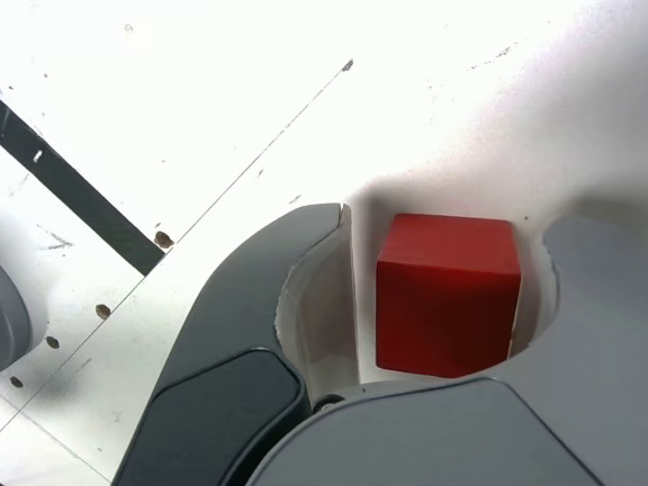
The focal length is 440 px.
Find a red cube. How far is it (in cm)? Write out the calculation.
Pixel: (448, 298)
Edges: (376, 292), (518, 301)
Size in the image = √((518 - 376)² + (301 - 292)²) = 142 px
Physical size ≈ 4.0 cm
Distance from the camera = focal length × physical size / size in the image = 440 × 4.0 / 142 = 12.4 cm
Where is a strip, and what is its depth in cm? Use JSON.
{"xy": [69, 180], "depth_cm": 19.3}
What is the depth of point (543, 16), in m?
0.125
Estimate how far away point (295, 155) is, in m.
0.161
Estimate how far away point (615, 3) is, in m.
0.119
